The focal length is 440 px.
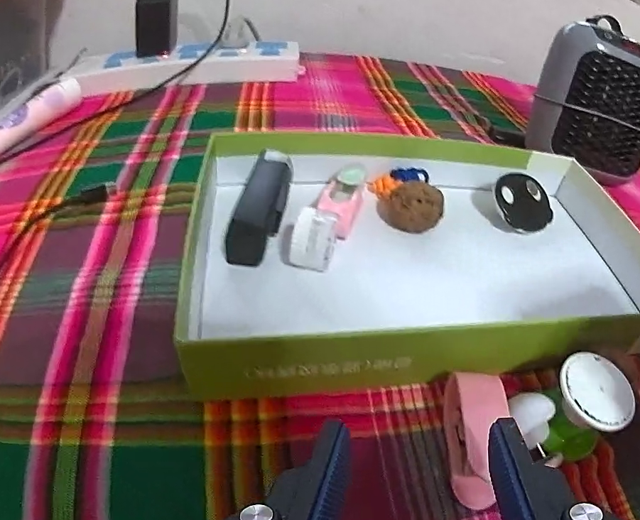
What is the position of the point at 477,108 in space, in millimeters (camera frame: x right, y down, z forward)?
(156, -164, 419)

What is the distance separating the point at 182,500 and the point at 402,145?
0.216 meters

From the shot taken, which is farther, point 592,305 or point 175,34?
point 175,34

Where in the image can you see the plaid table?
(64, 405)

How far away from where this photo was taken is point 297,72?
43.3 cm

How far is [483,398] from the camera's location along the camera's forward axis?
0.449ft

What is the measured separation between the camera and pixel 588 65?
0.258 metres

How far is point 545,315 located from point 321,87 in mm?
311

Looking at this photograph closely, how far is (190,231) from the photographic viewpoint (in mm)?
169

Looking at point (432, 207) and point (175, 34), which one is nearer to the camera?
point (432, 207)

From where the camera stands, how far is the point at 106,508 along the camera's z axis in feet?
0.393

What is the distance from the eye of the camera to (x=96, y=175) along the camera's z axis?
0.880 feet

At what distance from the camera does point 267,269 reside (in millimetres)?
205

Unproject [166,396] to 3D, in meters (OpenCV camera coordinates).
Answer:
(-0.060, 0.049, 0.154)

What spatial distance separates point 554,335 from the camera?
154 mm

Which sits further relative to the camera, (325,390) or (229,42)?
(229,42)

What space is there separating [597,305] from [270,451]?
188mm

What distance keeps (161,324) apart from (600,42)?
335 mm
